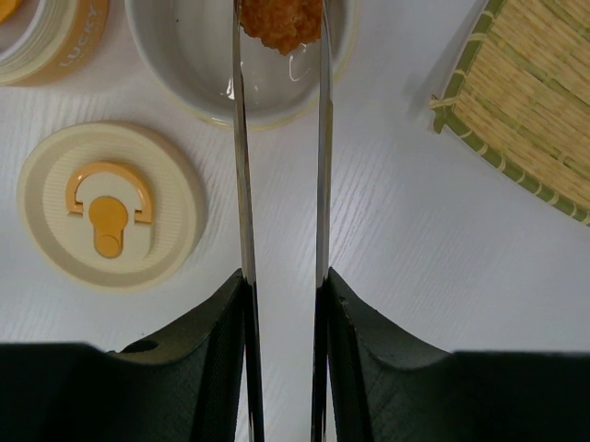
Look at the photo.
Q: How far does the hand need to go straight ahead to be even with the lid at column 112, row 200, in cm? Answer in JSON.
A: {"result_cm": 8.2}
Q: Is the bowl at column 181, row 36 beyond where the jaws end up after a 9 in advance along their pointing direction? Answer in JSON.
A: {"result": false}
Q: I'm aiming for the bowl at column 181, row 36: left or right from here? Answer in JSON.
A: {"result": "left"}
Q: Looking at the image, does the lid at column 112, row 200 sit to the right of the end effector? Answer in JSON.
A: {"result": false}
